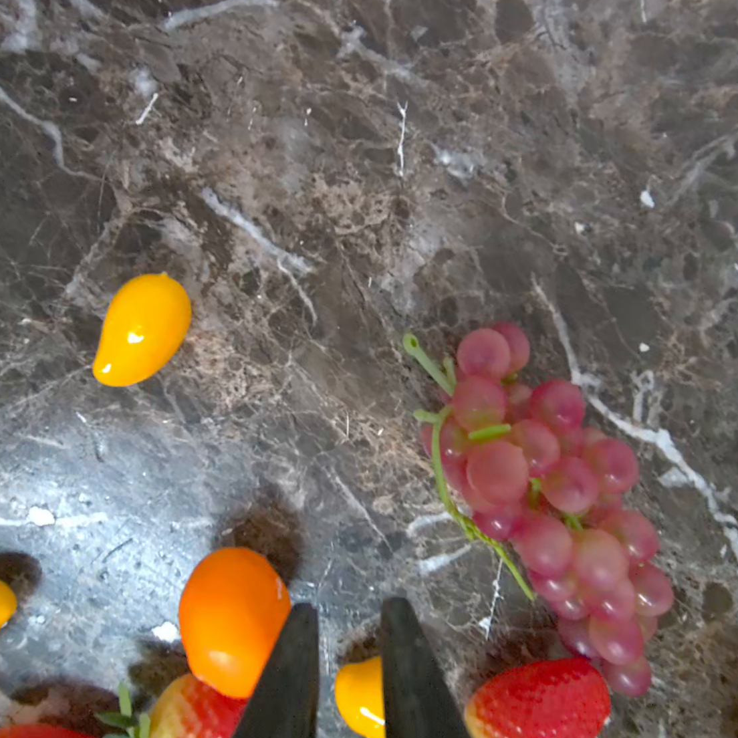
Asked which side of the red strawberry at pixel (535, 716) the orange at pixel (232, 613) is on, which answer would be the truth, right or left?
left
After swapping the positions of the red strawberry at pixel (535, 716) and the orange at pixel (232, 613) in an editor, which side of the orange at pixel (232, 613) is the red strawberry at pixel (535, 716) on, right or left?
left
